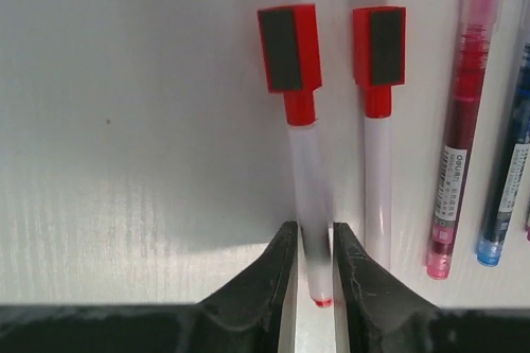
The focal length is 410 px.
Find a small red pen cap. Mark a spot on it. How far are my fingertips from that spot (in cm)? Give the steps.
Where the fingertips would meet: pixel (312, 232), depth ~ 14.9 cm
Small red pen cap: pixel (288, 31), depth ~ 11.0 cm
Ahead = object depth - fingertip depth = 11.0 - 14.9 = -3.9 cm
Right of the fingertips ~ -0.6 cm
Down from the fingertips ~ -5.8 cm
Total distance = sqrt(ahead**2 + right**2 + down**2) = sqrt((-3.9)**2 + (-0.6)**2 + (-5.8)**2) = 7.0 cm
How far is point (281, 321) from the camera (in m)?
0.08
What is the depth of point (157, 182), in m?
0.13
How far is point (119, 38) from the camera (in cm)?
11.0
